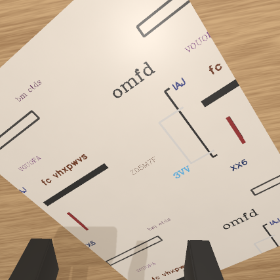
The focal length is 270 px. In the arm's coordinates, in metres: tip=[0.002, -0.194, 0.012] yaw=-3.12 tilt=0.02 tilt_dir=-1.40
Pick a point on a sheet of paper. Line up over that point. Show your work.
Sheet of paper: pixel (136, 136)
Going straight down, the gripper lands at: (129, 143)
Error right in the image ≈ 0.005 m
Error up in the image ≈ 0.007 m
Image right, in the arm's axes = (cos(yaw), sin(yaw)) = (cos(-3.12), sin(-3.12)) = (-1.000, -0.022)
Image up, in the arm's axes = (-sin(yaw), cos(yaw)) = (0.022, -1.000)
Move = error right × image right + error up × image up = 0.005 × (-1.000, -0.022) + 0.007 × (0.022, -1.000) = (-0.005, -0.007) m
New position = tip + move = (0.002, -0.194) + (-0.005, -0.007) = (-0.003, -0.201) m
Length of the move = √((-0.005)² + (-0.007)²) = 0.009 m
Lined up before the move (within 0.02 m)? 0.009 < 0.02, so yes
